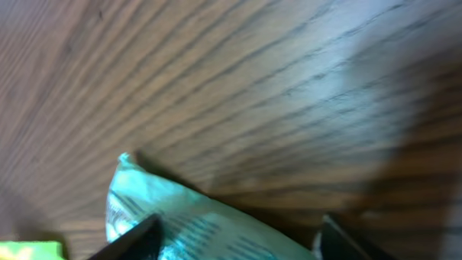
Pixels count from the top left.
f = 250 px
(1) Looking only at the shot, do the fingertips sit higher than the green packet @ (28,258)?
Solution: yes
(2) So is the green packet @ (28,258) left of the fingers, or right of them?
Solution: left
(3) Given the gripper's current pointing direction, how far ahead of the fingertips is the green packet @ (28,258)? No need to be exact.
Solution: approximately 8 centimetres
